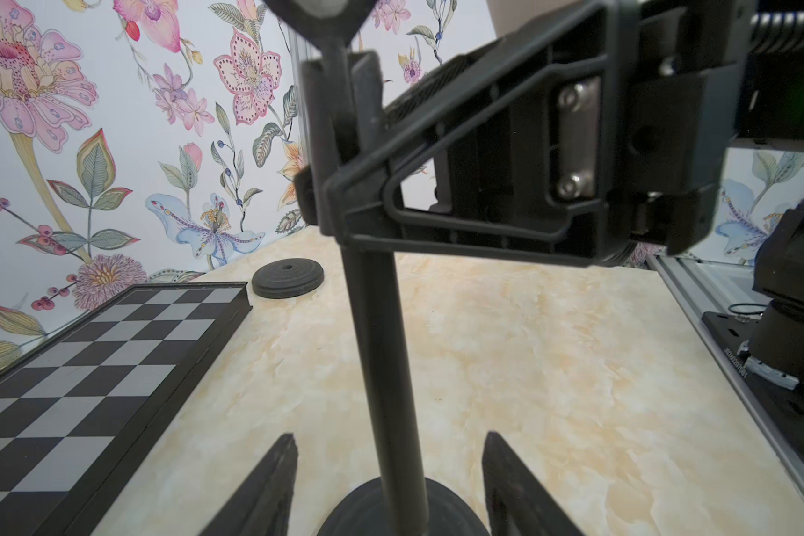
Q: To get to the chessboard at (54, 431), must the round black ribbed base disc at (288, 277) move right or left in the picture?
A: Left.
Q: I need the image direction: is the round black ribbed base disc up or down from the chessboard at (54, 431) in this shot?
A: Up.
